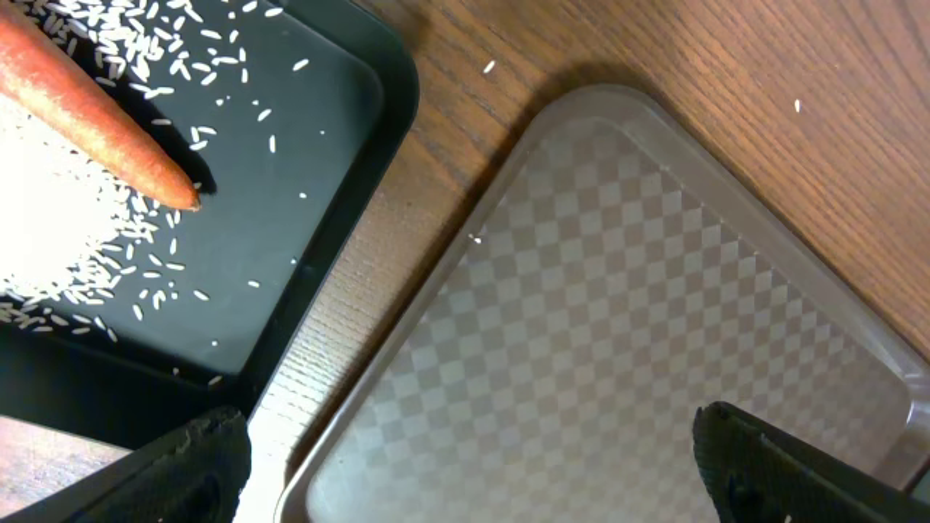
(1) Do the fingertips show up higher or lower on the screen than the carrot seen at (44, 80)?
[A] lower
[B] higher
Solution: [A]
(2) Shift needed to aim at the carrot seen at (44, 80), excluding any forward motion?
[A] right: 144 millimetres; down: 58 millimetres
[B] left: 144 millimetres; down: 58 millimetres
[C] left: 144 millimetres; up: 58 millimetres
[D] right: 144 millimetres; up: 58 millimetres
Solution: [C]
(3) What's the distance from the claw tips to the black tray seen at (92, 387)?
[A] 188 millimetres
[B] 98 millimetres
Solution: [A]
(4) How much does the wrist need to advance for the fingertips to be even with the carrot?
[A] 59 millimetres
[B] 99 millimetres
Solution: [B]
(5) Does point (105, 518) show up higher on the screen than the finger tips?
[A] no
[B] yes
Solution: [A]
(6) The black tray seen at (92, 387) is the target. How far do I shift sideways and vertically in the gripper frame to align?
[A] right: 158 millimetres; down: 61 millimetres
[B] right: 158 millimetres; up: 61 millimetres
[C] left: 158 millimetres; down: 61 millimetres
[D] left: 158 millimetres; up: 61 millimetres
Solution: [C]
